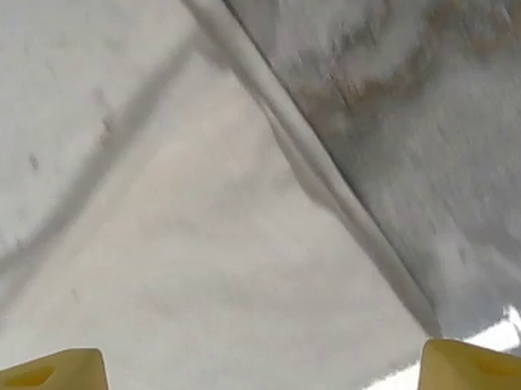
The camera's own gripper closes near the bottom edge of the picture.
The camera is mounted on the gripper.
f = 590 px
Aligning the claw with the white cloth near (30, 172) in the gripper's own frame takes 8.6 centimetres left and 3.0 centimetres down.
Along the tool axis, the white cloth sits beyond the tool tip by 12.7 centimetres.
